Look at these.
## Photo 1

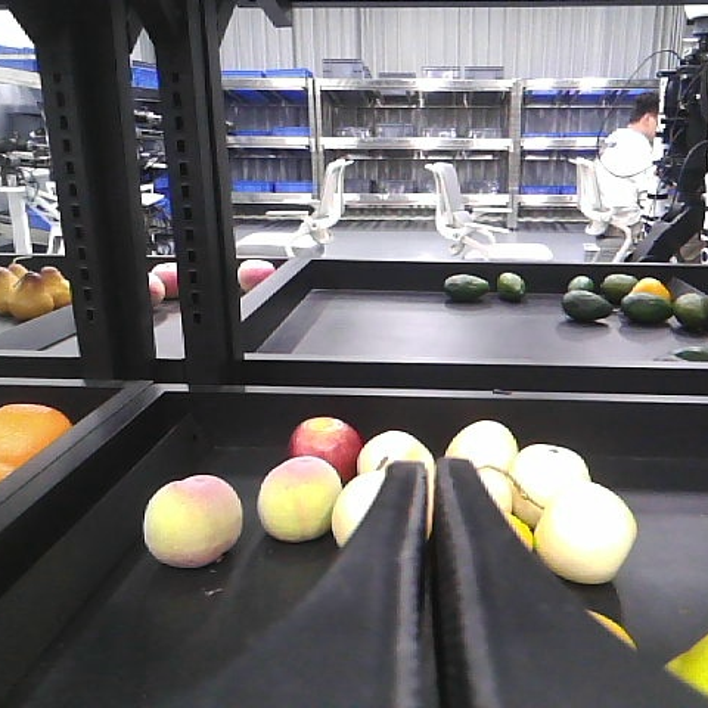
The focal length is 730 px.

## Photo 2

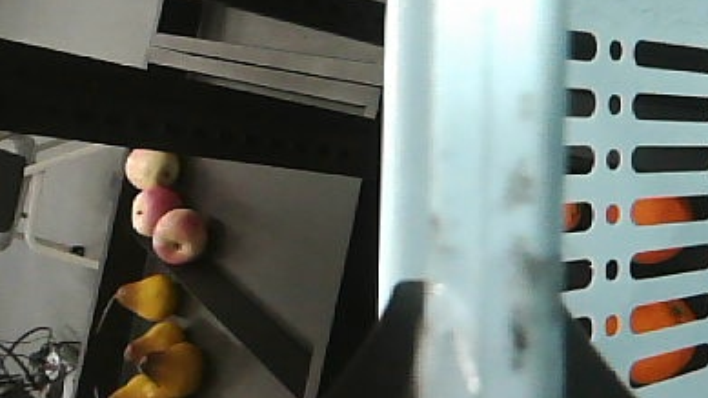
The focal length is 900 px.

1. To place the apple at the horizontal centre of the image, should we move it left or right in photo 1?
Right
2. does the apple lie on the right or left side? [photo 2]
Left
